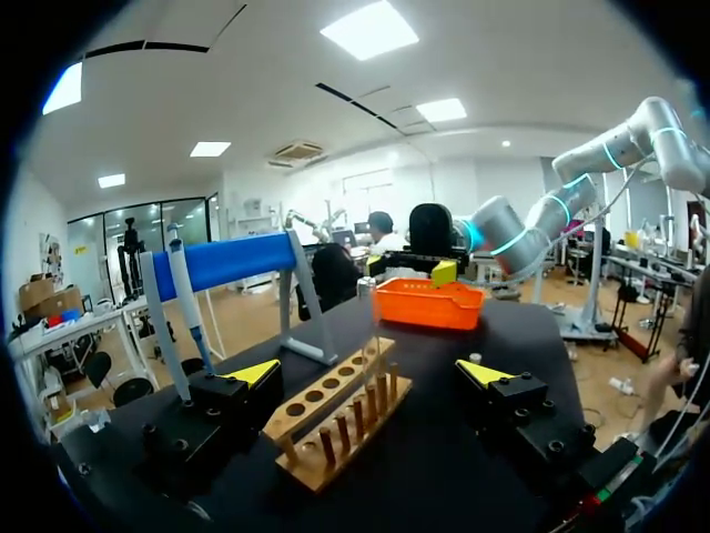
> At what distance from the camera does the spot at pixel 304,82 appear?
Approximately 1.741 m.
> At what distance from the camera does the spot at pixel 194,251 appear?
Approximately 0.278 m.
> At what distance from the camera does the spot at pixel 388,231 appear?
Approximately 2.113 m.
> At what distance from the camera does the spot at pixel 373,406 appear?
Approximately 0.273 m.
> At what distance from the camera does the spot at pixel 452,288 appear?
Approximately 0.667 m.
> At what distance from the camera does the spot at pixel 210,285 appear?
Approximately 0.294 m.
